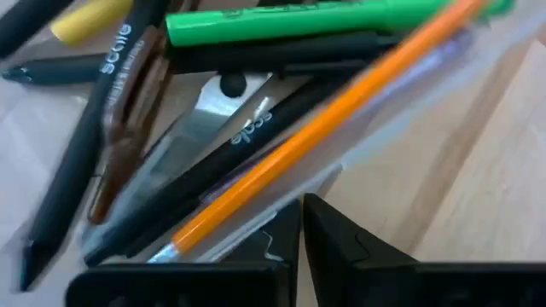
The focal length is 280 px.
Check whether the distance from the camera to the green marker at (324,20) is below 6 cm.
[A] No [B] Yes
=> [A]
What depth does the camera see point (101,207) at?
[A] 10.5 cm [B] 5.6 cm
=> [A]
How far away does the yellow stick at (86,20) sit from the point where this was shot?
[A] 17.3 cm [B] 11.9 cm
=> [B]
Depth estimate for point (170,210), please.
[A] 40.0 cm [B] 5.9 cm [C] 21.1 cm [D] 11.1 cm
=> [D]
